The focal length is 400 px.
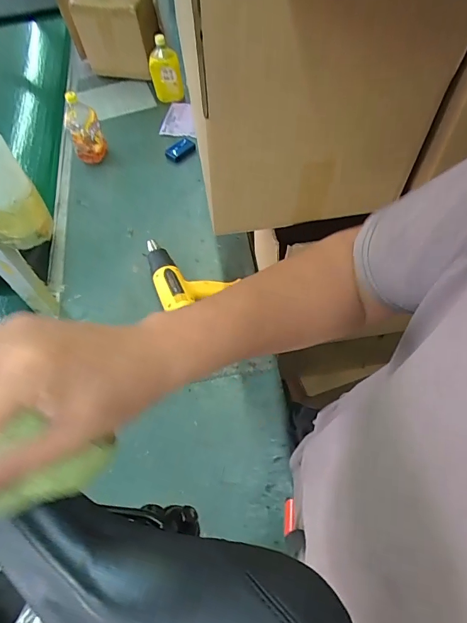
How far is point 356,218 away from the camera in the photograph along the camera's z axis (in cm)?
66.9

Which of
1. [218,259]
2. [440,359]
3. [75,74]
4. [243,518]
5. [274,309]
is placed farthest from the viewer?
[75,74]

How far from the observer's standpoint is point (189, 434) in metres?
0.82

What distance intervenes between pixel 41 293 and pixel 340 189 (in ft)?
2.31

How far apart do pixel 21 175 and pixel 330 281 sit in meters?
0.63

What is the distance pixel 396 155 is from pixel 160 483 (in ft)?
2.34

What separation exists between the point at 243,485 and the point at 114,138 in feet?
4.04

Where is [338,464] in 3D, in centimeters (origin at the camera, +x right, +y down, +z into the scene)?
(9.3, 13.6, 35.2)

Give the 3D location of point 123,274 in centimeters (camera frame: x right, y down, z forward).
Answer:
(-29.3, -9.9, 105.2)

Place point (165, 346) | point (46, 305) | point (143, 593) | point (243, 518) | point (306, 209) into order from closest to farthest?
point (143, 593) → point (165, 346) → point (306, 209) → point (243, 518) → point (46, 305)

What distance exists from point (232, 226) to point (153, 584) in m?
0.52

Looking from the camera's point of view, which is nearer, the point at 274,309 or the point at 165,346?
the point at 165,346

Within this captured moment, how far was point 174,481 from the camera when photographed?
0.77 meters

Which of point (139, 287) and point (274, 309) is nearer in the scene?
point (274, 309)

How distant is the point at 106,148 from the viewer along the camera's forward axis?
134.5 centimetres

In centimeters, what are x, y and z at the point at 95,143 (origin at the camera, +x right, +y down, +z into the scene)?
(-45.8, -55.6, 131.3)

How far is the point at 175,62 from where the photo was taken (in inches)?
58.60

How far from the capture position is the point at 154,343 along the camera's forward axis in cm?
26.2

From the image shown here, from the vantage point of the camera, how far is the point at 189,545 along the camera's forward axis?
0.767ft

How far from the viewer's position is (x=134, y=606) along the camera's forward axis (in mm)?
205

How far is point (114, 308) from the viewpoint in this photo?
974 millimetres

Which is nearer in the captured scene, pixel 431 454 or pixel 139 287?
pixel 431 454

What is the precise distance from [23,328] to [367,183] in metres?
0.59
